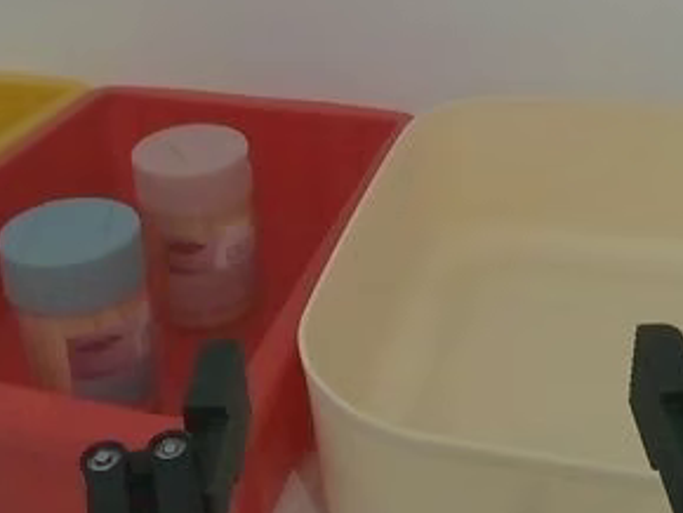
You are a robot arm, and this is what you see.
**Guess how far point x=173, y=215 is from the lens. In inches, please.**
About 15.1 in

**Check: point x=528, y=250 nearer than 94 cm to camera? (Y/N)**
Y

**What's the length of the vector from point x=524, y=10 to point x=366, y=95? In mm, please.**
About 106 mm

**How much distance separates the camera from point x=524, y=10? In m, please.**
About 0.479 m

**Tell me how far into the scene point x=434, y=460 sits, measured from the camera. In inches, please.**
About 9.9 in

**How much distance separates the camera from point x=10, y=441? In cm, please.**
About 27.8 cm

